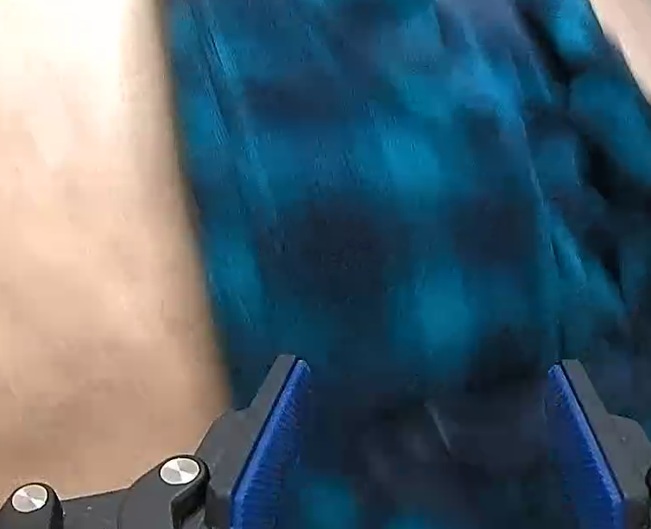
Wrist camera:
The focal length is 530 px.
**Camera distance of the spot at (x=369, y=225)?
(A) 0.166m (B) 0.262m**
A

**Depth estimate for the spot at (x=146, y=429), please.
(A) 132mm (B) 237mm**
A

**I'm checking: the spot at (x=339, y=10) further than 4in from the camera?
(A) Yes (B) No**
A

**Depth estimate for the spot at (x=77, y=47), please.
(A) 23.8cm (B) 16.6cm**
B

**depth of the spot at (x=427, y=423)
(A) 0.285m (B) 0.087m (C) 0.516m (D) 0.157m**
D

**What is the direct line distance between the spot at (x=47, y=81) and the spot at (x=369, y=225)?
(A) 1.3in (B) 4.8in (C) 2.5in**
B

